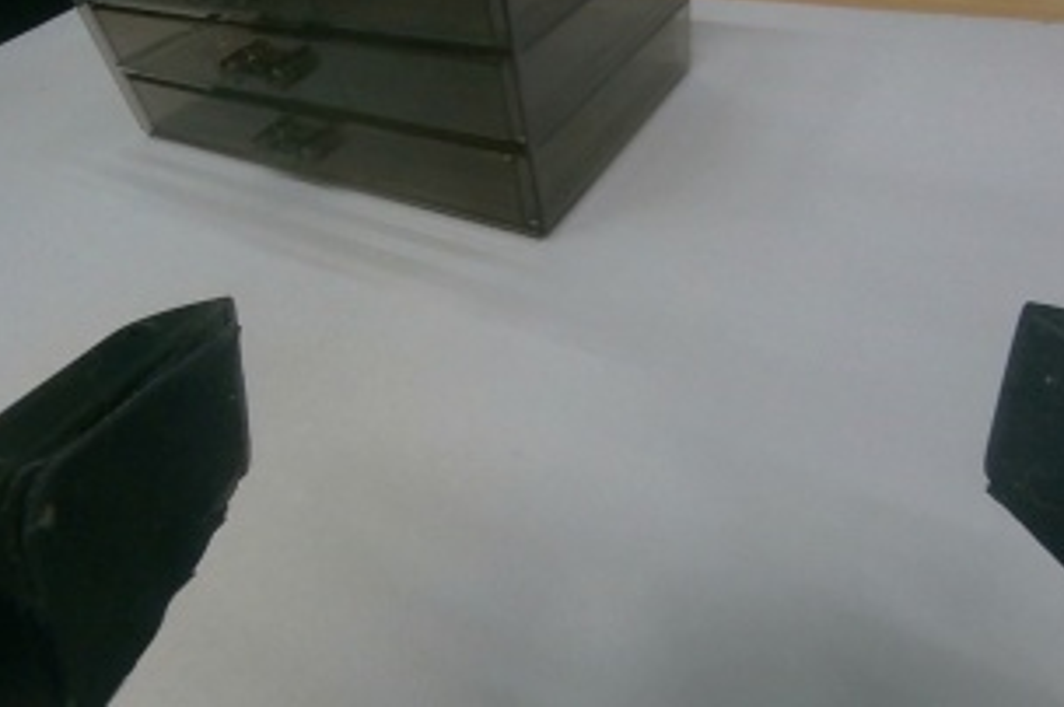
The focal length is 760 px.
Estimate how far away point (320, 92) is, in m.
0.281
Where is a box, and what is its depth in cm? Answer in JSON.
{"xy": [393, 29], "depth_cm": 24.3}
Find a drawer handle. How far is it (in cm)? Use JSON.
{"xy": [274, 64], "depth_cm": 28.5}
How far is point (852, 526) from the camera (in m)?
0.176
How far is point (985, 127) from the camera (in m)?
0.283
